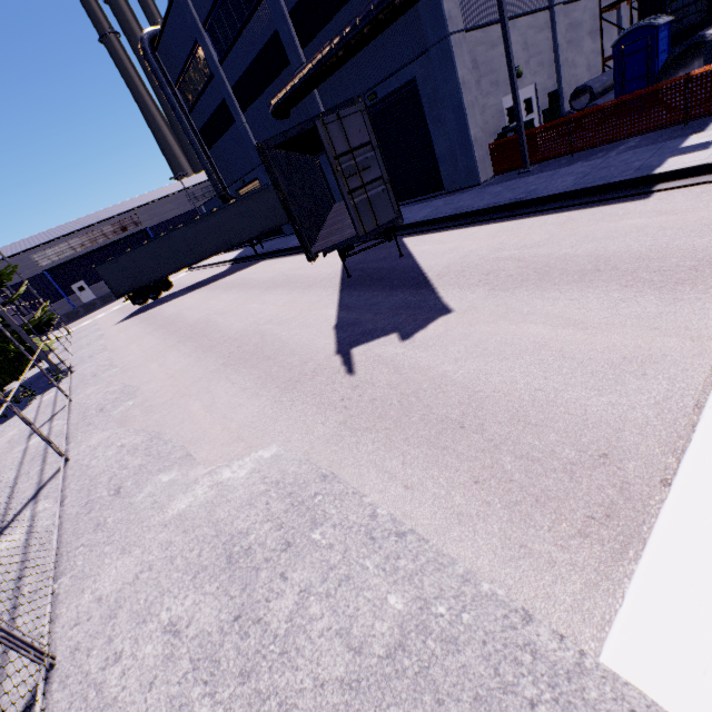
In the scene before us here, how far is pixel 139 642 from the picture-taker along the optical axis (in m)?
3.06

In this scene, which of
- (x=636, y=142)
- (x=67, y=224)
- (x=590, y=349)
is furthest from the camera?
(x=67, y=224)

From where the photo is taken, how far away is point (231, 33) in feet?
66.5

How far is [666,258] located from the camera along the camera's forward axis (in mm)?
5105

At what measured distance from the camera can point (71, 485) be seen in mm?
6062

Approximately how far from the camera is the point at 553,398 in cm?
373

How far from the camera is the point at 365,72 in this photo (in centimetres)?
1567

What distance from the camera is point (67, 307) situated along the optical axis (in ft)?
143

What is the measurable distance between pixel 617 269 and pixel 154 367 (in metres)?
11.6

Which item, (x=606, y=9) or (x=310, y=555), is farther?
(x=606, y=9)

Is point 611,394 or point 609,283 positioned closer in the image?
point 611,394

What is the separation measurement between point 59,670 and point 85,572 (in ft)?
3.62

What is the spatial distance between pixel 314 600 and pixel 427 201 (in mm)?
16555

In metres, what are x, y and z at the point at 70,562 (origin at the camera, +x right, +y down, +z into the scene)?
(-3.48, 2.51, 4.34)

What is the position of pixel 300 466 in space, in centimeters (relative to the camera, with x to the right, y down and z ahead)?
(-66, 134, 430)

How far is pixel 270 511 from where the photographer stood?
12.5 ft

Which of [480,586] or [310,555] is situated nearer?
[480,586]

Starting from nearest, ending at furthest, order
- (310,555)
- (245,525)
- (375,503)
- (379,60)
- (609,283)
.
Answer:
(310,555) → (375,503) → (245,525) → (609,283) → (379,60)

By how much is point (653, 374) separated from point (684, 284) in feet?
6.20

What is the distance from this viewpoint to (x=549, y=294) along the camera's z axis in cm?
554

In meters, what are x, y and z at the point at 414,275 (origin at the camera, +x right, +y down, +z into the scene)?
(1.43, -1.98, 8.73)

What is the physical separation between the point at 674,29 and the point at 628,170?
1365 cm

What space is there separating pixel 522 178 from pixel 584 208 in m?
4.70
